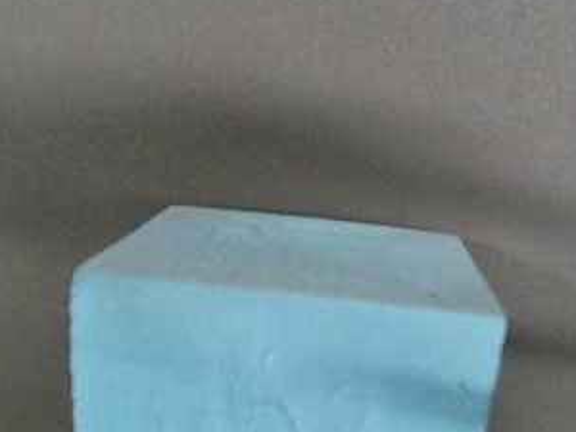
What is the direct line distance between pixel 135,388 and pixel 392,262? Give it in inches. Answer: 1.9 inches.
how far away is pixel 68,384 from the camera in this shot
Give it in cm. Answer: 18.7 centimeters.
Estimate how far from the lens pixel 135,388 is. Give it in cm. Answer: 10.5 centimeters.
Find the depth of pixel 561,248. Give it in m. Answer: 0.159 meters.
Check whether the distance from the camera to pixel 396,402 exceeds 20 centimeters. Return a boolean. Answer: False
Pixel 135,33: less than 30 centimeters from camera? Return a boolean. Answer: True
